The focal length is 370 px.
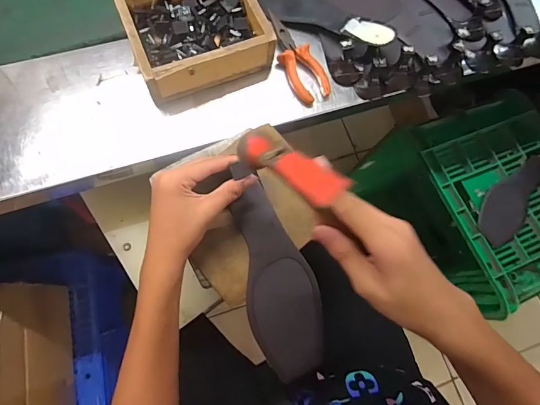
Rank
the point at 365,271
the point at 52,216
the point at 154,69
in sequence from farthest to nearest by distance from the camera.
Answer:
the point at 52,216
the point at 154,69
the point at 365,271

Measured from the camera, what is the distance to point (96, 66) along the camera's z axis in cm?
49.3

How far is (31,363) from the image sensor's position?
69.2 centimetres

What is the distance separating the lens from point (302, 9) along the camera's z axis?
21.30 inches

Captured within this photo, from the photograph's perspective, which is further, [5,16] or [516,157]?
[516,157]

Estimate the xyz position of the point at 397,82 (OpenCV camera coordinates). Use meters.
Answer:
(0.184, -0.176, 0.523)

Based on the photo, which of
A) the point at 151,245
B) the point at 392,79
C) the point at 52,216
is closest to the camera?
the point at 151,245

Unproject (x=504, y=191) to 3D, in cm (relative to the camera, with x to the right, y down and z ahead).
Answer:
(46.6, -2.6, 75.7)

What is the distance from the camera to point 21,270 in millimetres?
960

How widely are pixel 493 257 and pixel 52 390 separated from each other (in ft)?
2.869

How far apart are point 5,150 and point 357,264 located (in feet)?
1.490

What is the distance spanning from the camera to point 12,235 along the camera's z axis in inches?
36.43

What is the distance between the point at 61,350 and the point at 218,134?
0.598 metres

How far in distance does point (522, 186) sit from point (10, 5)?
1.000 m

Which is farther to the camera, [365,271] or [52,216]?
[52,216]

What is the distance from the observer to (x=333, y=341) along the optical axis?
54.3 centimetres

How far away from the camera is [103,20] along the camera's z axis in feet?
1.838

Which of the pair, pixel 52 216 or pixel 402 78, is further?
pixel 52 216

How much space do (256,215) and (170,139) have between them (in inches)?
7.15

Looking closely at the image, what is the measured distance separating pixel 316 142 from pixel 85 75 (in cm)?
103.2

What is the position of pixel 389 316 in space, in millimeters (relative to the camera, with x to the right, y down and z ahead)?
(95, 89, 314)

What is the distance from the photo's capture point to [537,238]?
2.456 feet

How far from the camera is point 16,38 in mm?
538
